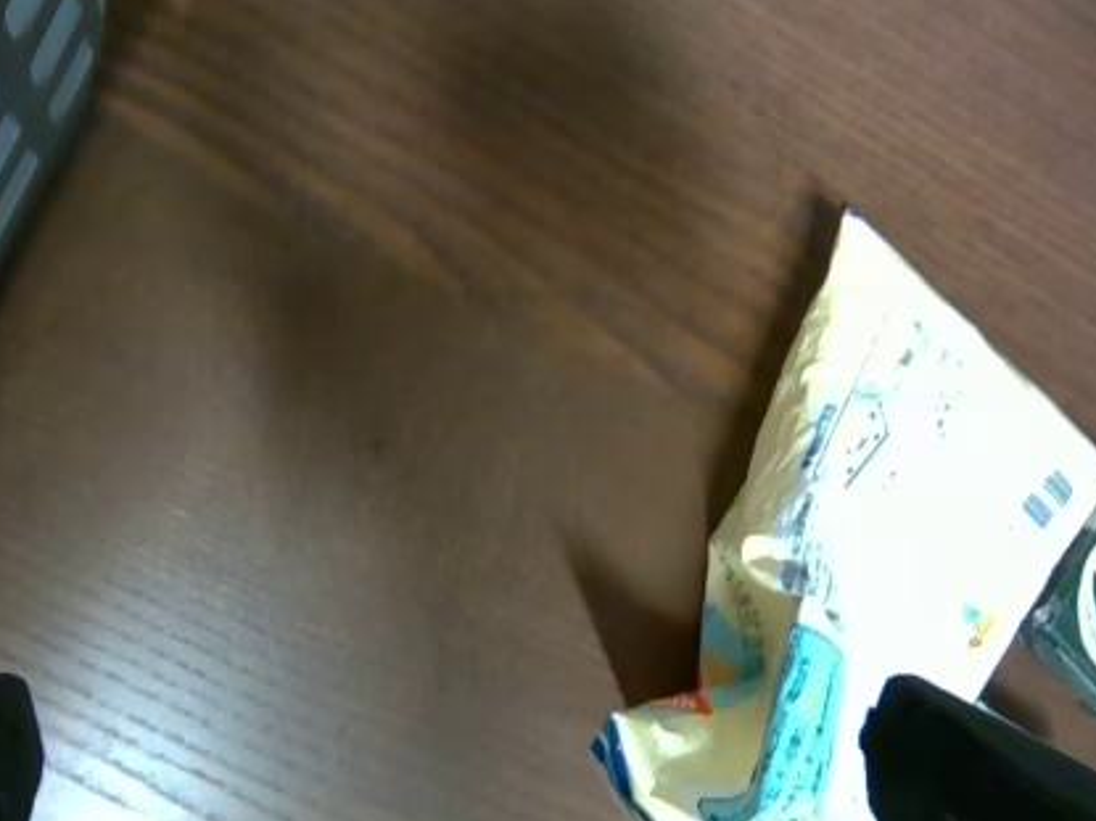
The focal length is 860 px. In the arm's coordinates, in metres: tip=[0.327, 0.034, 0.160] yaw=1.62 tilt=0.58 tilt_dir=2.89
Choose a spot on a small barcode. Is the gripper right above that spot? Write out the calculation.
Small barcode: pixel (1057, 487)
Where the gripper would land: (331, 582)
Gap right in the image: about 0.220 m
Gap up in the image: about 0.032 m
Image right, in the arm's axes = (cos(yaw), sin(yaw)) = (cos(1.62), sin(1.62)) = (-0.049, 0.999)
Image up, in the arm's axes = (-sin(yaw), cos(yaw)) = (-0.999, -0.049)
Move = gap right * image right + gap up * image up = 0.220 * (-0.049, 0.999) + 0.032 * (-0.999, -0.049) = (-0.043, 0.218) m
Target = tip + move = (0.327, 0.034) + (-0.043, 0.218) = (0.284, 0.252) m
Length of the move = sqrt((-0.043)^2 + 0.218^2) = 0.222 m
Lined up (within 0.02 m)? 0.222 >= 0.02, so no
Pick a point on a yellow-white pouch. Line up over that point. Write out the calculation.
Yellow-white pouch: pixel (928, 476)
Where the gripper would land: (331, 582)
Gap right in the image: about 0.168 m
Gap up in the image: about 0.034 m
Image right, in the arm's axes = (cos(yaw), sin(yaw)) = (cos(1.62), sin(1.62)) = (-0.049, 0.999)
Image up, in the arm's axes = (-sin(yaw), cos(yaw)) = (-0.999, -0.049)
Move = gap right * image right + gap up * image up = 0.168 * (-0.049, 0.999) + 0.034 * (-0.999, -0.049) = (-0.042, 0.166) m
Target = tip + move = (0.327, 0.034) + (-0.042, 0.166) = (0.285, 0.200) m
Length of the move = sqrt((-0.042)^2 + 0.166^2) = 0.171 m
Lined up before the move (within 0.02 m)? 0.171 >= 0.02, so no
